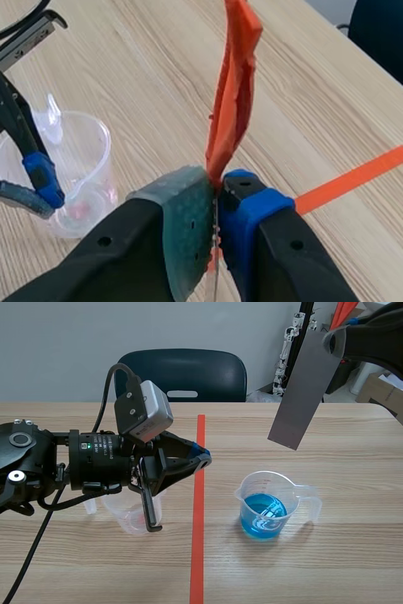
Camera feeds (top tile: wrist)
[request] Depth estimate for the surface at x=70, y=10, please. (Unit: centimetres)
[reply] 71.3 centimetres
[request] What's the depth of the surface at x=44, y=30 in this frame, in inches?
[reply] 12.2 inches
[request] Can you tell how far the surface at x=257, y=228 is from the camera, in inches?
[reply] 3.8 inches
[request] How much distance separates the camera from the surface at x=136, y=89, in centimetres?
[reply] 59.9 centimetres
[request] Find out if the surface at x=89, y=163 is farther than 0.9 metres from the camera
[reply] no
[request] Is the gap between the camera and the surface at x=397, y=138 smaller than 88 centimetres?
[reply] yes
